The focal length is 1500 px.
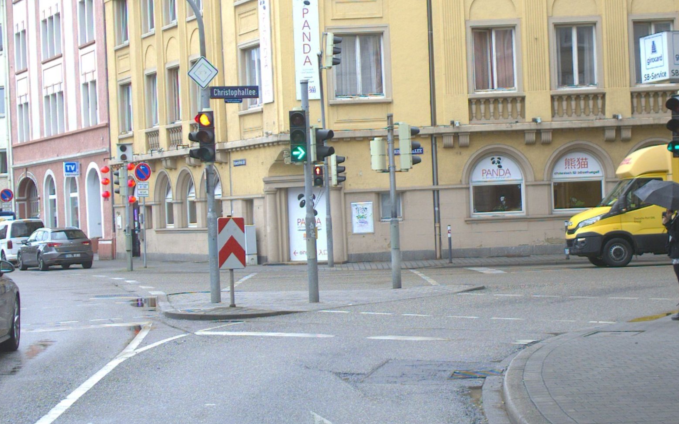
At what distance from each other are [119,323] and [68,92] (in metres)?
45.8

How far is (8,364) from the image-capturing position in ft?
49.1

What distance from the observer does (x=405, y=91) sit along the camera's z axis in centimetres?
4291

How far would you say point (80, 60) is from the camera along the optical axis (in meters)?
62.3

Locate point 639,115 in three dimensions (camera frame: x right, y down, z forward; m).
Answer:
(8.50, -2.72, 42.72)

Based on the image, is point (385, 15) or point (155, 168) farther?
point (155, 168)

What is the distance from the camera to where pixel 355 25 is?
4288cm

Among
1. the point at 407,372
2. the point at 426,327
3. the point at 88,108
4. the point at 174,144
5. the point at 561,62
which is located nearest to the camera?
the point at 407,372

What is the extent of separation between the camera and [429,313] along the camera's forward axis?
21.6 meters

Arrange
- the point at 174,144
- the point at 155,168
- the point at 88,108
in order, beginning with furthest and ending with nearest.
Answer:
the point at 88,108, the point at 174,144, the point at 155,168

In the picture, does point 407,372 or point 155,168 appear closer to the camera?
point 407,372

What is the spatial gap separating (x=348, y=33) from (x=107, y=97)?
63.0 feet

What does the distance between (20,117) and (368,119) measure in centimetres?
3346

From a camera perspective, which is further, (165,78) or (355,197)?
(165,78)

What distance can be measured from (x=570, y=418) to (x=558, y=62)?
109ft

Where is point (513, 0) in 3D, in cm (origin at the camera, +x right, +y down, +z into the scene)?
(493, -597, 4275)

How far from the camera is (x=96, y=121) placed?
200 feet

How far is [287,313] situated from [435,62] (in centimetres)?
2242

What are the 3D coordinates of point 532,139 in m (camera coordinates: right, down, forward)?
(5.48, -2.05, 42.96)

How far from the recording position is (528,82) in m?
43.1

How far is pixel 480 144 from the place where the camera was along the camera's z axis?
141ft

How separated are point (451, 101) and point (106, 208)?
22.0 m

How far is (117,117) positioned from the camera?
58.3m
